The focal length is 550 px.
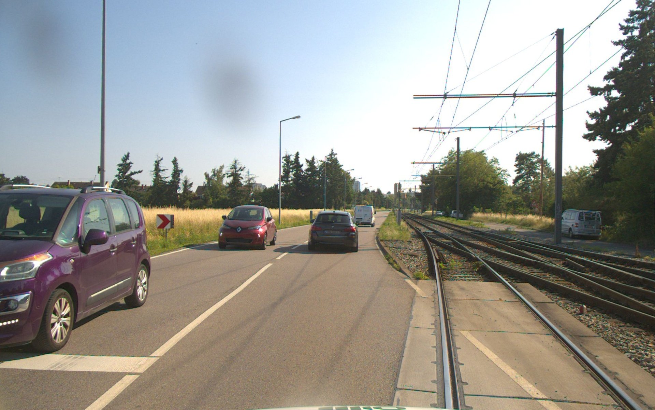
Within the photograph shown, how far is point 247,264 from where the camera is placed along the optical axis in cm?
1447

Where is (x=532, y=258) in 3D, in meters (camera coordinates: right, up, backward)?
(7.13, -1.94, -19.70)

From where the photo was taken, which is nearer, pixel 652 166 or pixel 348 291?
pixel 348 291

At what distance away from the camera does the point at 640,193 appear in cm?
3074

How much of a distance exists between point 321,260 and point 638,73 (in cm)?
3721

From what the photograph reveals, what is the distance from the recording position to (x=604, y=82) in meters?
55.3

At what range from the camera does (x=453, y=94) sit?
29.5m

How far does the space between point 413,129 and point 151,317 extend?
949 inches

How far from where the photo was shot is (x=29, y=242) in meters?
5.88

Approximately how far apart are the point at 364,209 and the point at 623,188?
82.6 ft

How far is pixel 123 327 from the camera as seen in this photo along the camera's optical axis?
6.63 metres

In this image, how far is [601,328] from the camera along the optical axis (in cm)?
743

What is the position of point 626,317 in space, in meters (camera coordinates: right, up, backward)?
(4.79, -1.80, -8.99)

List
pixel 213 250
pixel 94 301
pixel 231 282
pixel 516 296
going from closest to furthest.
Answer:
pixel 94 301 < pixel 516 296 < pixel 231 282 < pixel 213 250

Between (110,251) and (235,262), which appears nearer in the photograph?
(110,251)

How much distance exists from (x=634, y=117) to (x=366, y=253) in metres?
33.1

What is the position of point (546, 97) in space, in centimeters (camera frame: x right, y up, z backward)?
(1129, 525, -2912)

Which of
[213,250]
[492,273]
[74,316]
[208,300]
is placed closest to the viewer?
[74,316]

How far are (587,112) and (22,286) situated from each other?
5728 centimetres

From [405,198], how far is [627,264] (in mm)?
26396

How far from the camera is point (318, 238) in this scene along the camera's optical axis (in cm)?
1940

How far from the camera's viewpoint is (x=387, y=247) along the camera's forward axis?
2174 cm

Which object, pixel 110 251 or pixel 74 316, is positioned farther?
pixel 110 251
